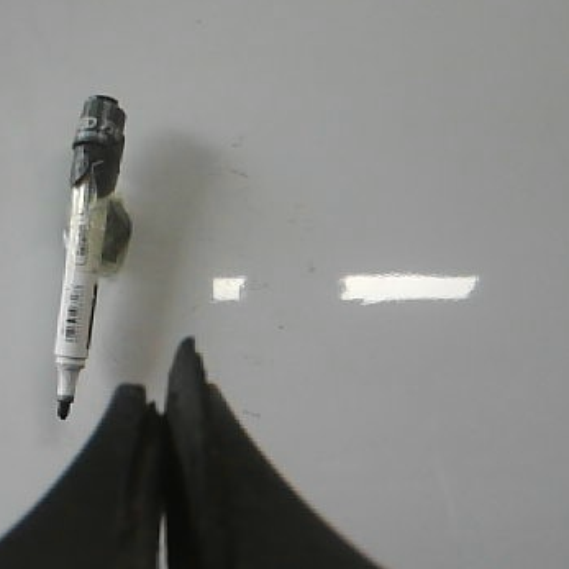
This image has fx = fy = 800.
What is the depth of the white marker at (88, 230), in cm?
34.1
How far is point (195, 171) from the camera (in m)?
0.371
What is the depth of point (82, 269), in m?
0.341
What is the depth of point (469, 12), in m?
0.381
